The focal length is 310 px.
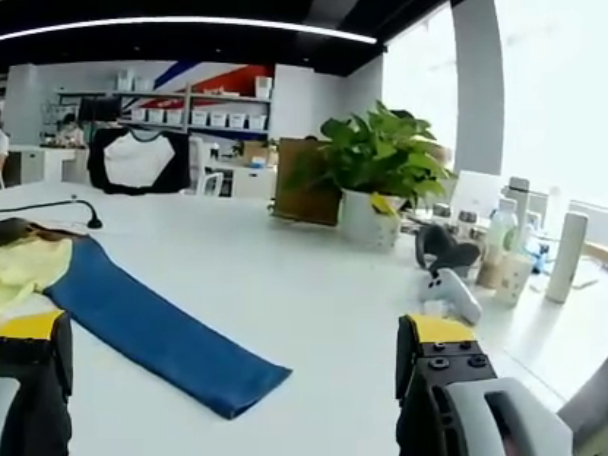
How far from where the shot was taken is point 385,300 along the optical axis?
481mm

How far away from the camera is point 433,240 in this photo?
656 millimetres

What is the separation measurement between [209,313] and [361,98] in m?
4.949

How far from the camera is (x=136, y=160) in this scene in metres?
1.149

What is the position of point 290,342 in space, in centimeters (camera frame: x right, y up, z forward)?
(-1.1, -13.4, 34.2)

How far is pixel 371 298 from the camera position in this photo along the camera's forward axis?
1.579ft

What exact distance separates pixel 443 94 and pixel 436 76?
0.259 meters

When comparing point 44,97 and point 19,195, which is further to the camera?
point 44,97

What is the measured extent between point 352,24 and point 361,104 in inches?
54.65

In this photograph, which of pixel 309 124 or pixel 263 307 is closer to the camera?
pixel 263 307

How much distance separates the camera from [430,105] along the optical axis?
293.4cm

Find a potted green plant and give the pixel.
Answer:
(370, 173)

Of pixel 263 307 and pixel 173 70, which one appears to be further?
pixel 173 70

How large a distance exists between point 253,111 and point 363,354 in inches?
201.53

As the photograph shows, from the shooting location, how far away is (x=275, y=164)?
312.6 centimetres

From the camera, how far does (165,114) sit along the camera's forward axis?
4.583m

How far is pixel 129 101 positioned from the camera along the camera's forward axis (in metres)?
4.401

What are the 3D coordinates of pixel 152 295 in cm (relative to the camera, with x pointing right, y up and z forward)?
(-19.7, -9.8, 37.2)
